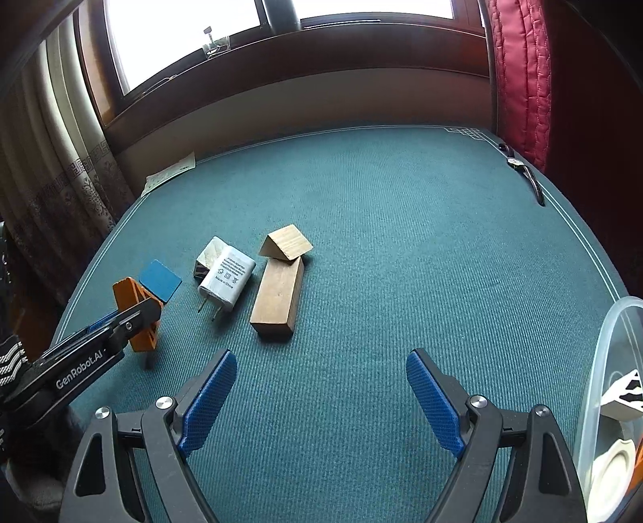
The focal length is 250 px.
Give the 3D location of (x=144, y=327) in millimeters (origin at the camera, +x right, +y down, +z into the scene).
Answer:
(-126, 31, 140)

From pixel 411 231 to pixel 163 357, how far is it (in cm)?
23.7

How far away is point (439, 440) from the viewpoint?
0.228ft

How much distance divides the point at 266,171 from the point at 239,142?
249mm

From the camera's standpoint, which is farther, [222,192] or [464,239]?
[222,192]

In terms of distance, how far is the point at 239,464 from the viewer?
11.2 cm

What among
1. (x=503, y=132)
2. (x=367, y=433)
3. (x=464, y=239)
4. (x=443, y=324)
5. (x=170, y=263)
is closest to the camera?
(x=367, y=433)

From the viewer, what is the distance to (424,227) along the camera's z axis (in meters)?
0.205

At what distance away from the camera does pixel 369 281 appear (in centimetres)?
17.9

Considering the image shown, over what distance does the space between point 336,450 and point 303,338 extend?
7.5 centimetres

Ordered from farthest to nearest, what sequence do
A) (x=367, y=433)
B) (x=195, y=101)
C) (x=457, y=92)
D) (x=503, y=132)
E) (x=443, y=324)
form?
1. (x=195, y=101)
2. (x=457, y=92)
3. (x=503, y=132)
4. (x=443, y=324)
5. (x=367, y=433)

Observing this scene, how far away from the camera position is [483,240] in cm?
18.4

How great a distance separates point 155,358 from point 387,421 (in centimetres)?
18.3

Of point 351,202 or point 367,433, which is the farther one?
point 351,202

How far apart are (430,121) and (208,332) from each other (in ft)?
1.776

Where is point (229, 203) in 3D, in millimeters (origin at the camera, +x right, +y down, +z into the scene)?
(-122, -103, 293)

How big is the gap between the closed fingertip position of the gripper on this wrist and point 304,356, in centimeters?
2.8

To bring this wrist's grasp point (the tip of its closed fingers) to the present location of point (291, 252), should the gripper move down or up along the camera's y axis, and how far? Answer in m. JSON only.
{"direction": "up", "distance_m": 0.060}

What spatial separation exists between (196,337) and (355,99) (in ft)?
1.667

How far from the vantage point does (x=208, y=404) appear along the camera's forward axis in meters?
0.080

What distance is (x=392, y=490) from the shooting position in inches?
3.63

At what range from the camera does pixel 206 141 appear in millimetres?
476

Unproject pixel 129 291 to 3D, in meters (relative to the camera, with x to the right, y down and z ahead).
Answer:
(-0.145, 0.006, 0.144)

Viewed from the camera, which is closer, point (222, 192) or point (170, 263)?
point (170, 263)

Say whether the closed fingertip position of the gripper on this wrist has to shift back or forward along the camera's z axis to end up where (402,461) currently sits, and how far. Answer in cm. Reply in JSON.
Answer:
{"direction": "back", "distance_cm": 2.7}

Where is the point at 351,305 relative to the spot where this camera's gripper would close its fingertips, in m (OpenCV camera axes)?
(0.018, -0.021, 0.040)

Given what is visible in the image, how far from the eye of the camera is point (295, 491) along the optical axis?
0.099 metres
